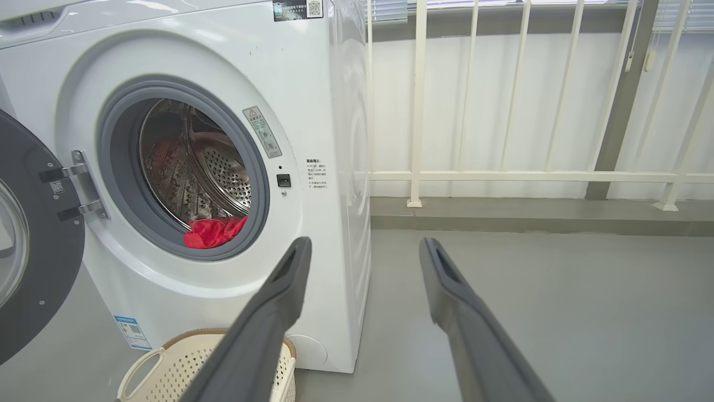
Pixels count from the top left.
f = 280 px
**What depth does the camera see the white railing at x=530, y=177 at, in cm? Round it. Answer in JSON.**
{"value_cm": 115}

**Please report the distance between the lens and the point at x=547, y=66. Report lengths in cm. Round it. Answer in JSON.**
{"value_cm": 107}

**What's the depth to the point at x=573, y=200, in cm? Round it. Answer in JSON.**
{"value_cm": 122}

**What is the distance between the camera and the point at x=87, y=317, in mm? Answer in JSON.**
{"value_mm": 829}

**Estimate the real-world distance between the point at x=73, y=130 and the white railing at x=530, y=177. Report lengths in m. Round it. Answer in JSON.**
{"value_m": 1.43}

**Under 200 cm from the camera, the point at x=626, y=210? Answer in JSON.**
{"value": true}

